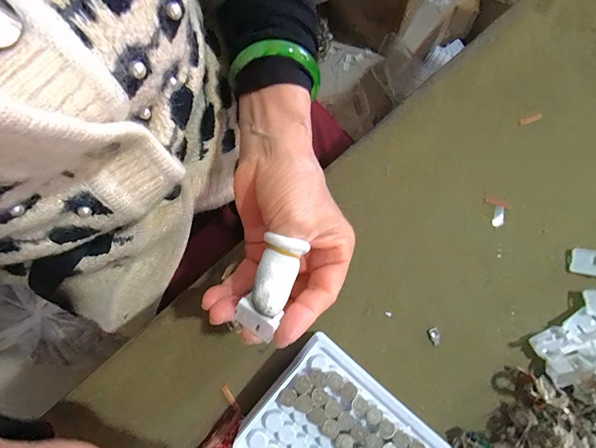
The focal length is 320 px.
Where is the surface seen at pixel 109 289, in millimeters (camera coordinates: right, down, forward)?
(-190, 66, 319)

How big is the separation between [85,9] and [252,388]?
0.832 feet

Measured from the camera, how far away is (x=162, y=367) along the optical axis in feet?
0.827

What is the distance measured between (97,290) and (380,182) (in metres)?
0.297

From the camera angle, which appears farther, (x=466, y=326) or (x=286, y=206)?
(x=466, y=326)

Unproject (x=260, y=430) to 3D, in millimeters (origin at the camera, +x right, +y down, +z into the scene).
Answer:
(-26, 141, 216)

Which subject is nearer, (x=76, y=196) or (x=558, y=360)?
(x=76, y=196)

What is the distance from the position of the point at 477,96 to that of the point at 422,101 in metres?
0.052

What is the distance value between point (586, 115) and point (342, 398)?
0.320m

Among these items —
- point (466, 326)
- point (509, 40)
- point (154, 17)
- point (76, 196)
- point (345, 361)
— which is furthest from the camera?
point (509, 40)

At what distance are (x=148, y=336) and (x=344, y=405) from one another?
161 millimetres

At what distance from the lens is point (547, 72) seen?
0.291 metres

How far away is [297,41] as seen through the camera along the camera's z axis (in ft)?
0.814

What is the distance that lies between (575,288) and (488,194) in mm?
102

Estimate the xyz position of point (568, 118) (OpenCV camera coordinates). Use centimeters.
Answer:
(24.4, -9.5, 28.4)

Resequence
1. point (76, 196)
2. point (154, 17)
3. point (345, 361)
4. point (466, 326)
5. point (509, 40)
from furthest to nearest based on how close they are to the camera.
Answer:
point (509, 40) → point (466, 326) → point (345, 361) → point (76, 196) → point (154, 17)

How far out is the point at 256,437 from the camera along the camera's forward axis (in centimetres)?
21.5

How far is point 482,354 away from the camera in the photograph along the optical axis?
25.5cm

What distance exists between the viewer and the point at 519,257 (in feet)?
0.876

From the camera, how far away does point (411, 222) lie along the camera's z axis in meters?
0.270

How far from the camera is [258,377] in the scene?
25.1 centimetres

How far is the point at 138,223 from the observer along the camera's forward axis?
27.4cm

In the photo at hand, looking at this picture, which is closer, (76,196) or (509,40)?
(76,196)
